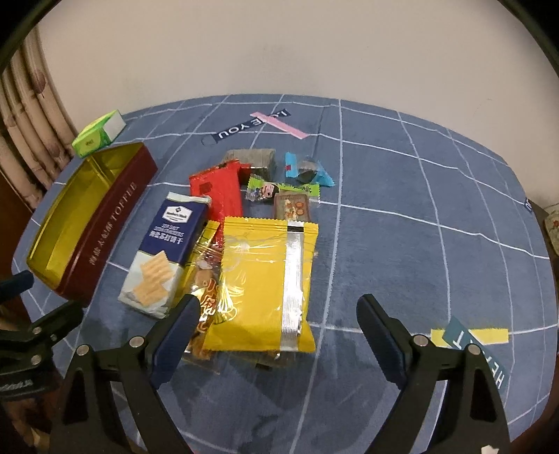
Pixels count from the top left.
Any idea how wide the yellow pouch at (249,322) is, in mm? Number only. 60
Compute the depth of the yellow pouch at (249,322) in camera coordinates. (Unit: mm) Number only. 126
